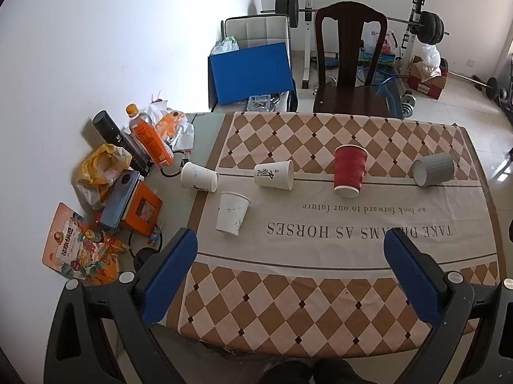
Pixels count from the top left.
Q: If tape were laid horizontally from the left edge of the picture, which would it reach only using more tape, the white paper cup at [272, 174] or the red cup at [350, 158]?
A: the red cup
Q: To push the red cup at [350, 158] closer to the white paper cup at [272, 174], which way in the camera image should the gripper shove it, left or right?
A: left
